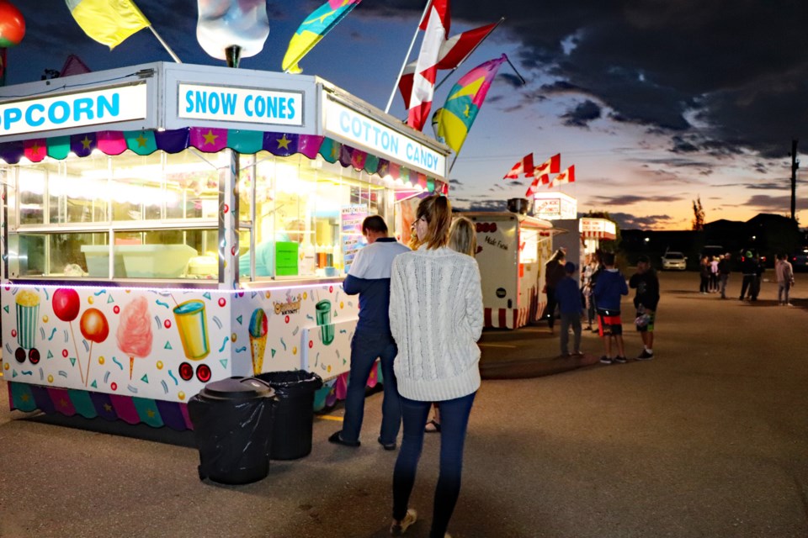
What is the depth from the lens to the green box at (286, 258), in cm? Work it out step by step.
Edges: (286, 241), (286, 276)
True size parallel to the image plane ≈ 36.8 cm
Apparent size = 276 - 241 = 35 px
Focal length ≈ 660 px
Depth = focal length * true size / apparent size = 660 * 36.8 / 35 = 693.9 cm
